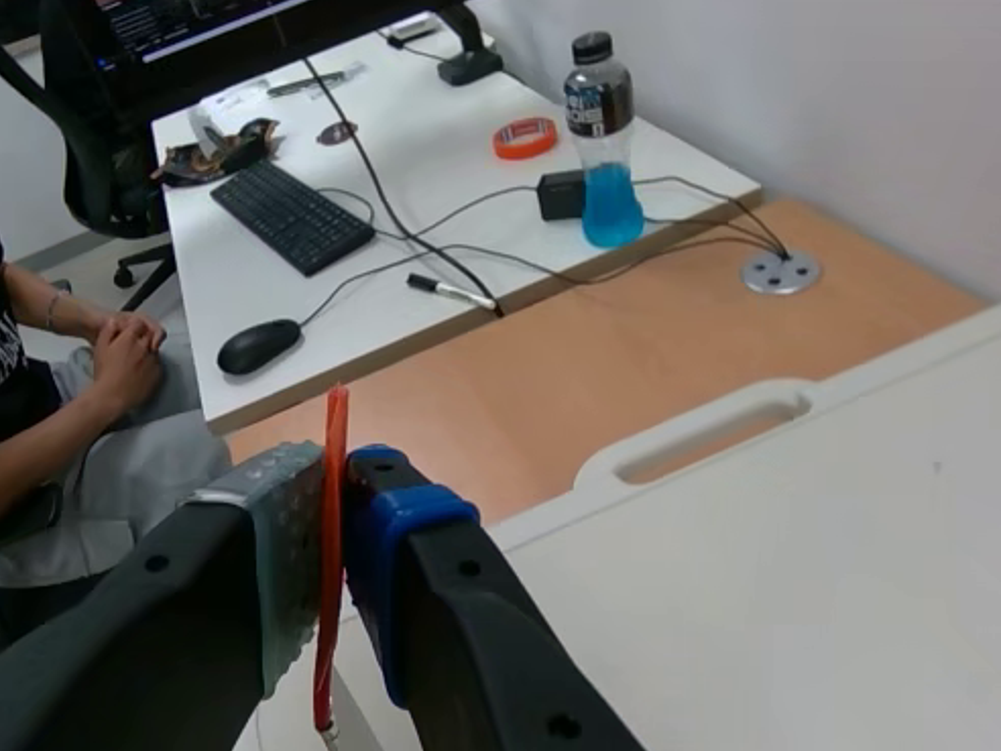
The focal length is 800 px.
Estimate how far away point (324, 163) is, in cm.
126.4
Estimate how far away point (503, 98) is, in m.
1.250
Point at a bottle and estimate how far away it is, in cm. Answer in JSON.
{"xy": [599, 86], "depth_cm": 76.7}
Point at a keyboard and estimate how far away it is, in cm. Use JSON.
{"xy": [296, 218], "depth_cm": 112.8}
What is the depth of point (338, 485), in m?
0.124
